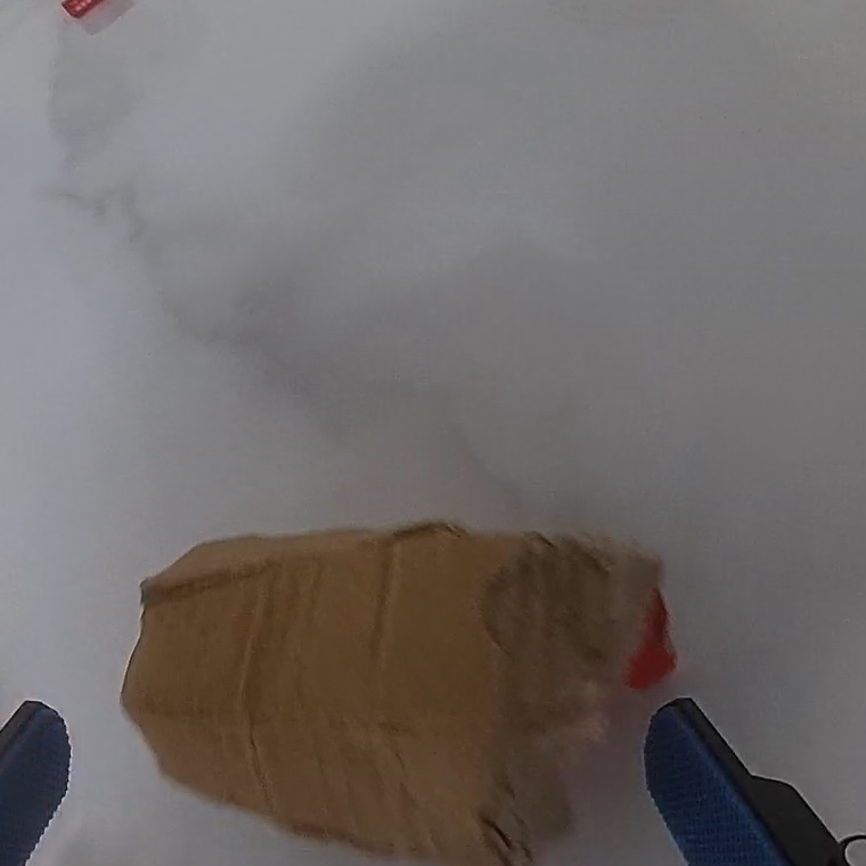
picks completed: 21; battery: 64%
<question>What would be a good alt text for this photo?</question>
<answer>A torn piece of brown cardboard lies on a white surface between two gripper fingers, with something red showing at its edge.</answer>
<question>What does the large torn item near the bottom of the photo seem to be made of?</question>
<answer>Corrugated cardboard</answer>
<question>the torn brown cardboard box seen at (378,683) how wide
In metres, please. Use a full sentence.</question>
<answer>The torn brown cardboard box seen at (378,683) has a width of 0.06 m.</answer>
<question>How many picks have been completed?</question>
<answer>21 picks</answer>
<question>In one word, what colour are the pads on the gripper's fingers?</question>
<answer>Blue</answer>
